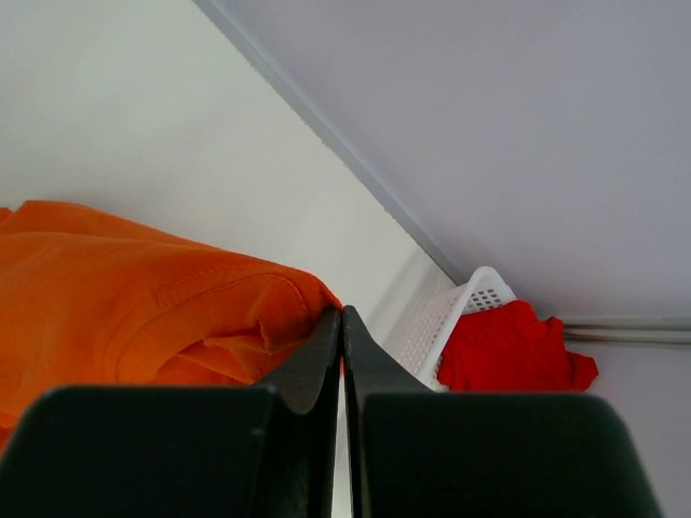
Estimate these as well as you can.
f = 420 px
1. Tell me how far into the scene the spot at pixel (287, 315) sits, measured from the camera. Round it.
5 inches
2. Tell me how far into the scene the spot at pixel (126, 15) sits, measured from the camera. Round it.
17 inches
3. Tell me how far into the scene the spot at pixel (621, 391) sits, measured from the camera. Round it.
23 inches
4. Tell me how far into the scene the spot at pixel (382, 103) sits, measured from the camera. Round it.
19 inches
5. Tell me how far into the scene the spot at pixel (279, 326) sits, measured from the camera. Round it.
5 inches
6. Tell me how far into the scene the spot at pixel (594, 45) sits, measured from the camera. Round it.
14 inches
